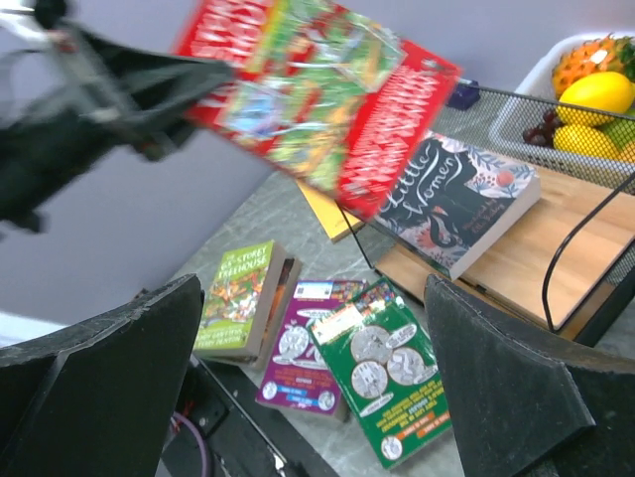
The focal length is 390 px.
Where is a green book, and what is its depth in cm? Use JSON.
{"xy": [373, 345], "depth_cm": 50.0}
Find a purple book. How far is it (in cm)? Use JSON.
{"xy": [299, 383], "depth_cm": 53.2}
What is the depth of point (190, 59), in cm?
28.8
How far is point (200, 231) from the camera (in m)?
0.884
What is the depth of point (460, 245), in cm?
36.6
